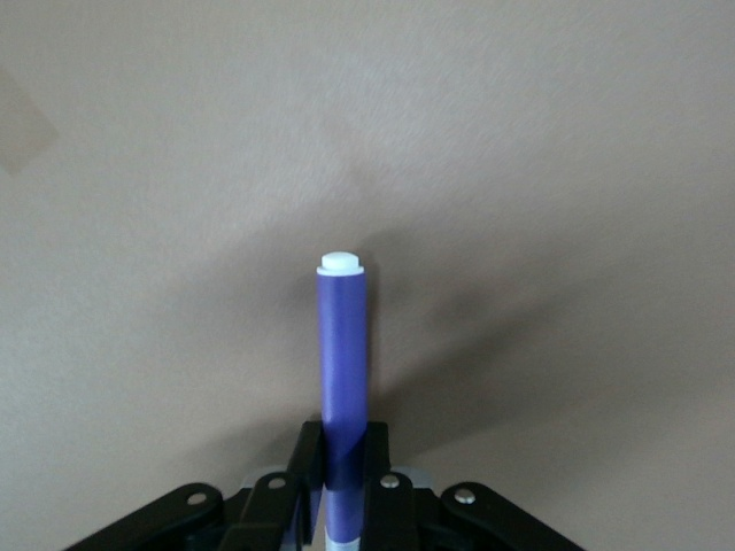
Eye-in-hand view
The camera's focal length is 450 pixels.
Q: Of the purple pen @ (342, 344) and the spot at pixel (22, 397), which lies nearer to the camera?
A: The purple pen @ (342, 344) is closer.
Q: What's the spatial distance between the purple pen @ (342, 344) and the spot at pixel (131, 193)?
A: Around 89mm.
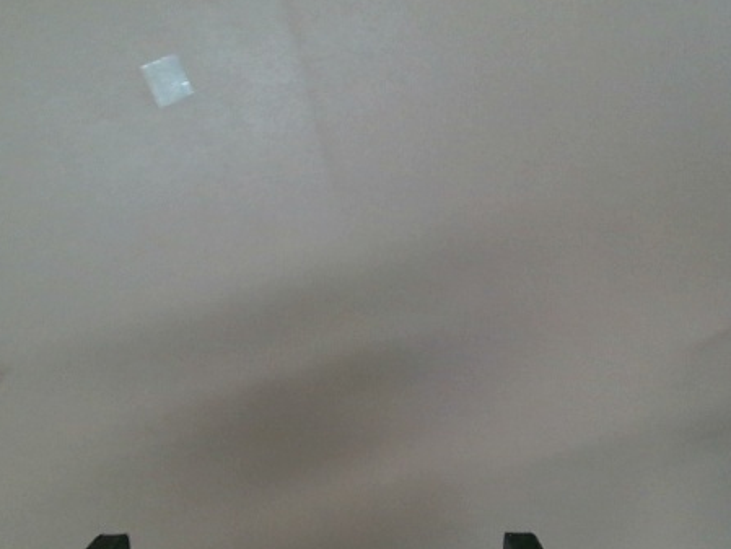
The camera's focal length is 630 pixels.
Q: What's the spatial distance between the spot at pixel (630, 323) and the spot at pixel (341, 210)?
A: Around 259mm.
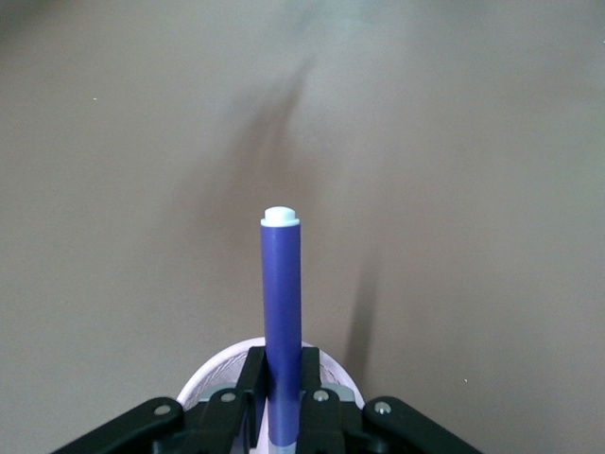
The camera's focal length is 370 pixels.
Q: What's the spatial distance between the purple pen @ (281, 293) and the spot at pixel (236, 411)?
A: Around 42mm.
